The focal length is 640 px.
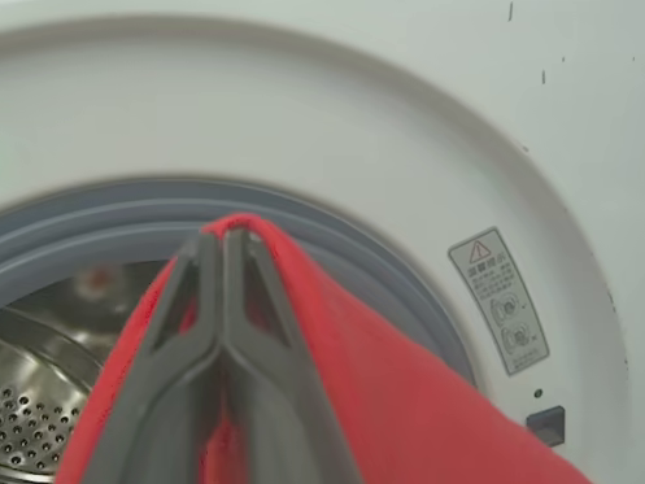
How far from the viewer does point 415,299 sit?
30.8 cm

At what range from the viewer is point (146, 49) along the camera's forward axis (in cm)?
22.4

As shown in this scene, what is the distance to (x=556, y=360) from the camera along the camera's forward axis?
13.93 inches

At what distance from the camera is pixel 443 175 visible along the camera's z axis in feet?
0.960

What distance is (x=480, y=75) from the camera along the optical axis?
0.268 metres

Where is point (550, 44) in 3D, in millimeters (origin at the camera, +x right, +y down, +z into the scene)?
(93, -82, 276)

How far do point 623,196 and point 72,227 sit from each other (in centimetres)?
24.5

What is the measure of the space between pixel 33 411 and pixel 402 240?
515mm

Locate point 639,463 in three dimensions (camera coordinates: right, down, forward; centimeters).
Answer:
(16.7, 11.8, 37.0)

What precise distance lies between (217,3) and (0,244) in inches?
4.72

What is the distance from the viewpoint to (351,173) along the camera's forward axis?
277mm

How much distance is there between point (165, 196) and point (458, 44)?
0.131 m

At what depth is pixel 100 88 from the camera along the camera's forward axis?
0.741 ft

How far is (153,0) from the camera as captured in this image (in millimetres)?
212

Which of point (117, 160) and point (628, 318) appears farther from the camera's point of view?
point (628, 318)

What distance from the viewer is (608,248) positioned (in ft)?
1.044

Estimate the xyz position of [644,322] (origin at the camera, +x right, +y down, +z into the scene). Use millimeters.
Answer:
(157, 40, 341)

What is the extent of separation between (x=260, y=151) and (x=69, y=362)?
1.517 ft

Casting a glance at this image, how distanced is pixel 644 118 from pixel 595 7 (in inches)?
2.28
